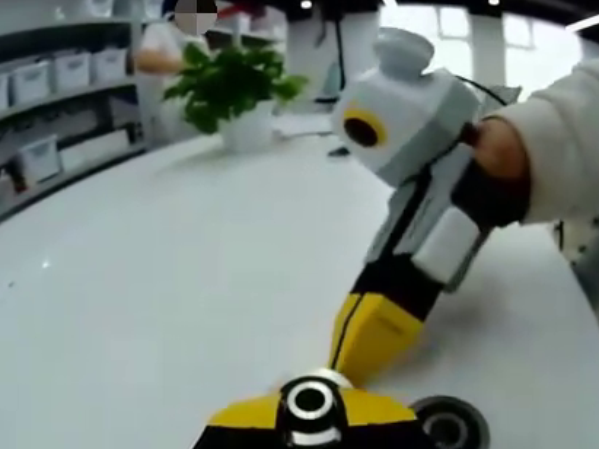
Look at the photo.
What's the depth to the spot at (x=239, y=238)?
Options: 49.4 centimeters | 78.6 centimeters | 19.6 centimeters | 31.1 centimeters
31.1 centimeters
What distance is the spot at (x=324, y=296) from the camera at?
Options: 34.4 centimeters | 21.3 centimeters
21.3 centimeters
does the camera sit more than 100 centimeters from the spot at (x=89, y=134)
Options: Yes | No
Yes
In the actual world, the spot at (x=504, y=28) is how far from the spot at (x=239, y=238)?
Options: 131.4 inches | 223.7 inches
223.7 inches
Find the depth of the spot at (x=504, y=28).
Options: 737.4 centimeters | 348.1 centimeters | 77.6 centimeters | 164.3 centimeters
348.1 centimeters
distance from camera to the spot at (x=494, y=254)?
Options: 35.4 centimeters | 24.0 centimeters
24.0 centimeters
